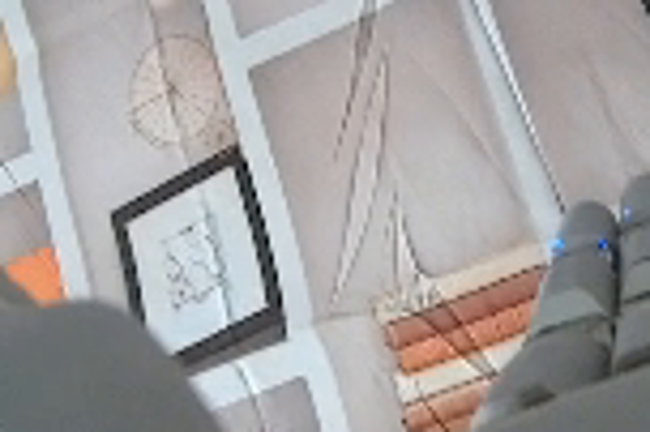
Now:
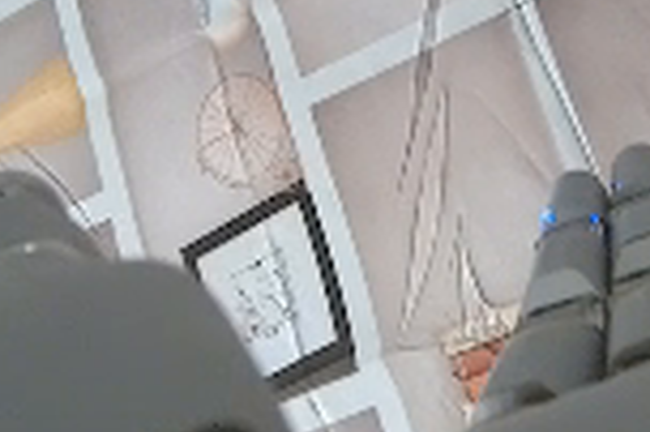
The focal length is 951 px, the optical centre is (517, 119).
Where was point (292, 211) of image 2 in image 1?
[226, 176]
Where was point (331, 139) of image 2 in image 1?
[267, 102]
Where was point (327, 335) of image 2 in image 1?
[257, 302]
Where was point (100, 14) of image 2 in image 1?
out of view
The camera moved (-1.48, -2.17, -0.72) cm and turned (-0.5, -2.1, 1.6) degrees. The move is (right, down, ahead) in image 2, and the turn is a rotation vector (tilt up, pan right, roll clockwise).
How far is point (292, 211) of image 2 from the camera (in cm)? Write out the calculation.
Match in image 1: (226, 176)
Lens distortion: small, but non-square pixels can throw off triangulation
Depth: about 59.5 cm
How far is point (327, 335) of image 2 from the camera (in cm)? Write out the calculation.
Match in image 1: (257, 302)
Lens distortion: small, but non-square pixels can throw off triangulation
Depth: about 57.6 cm
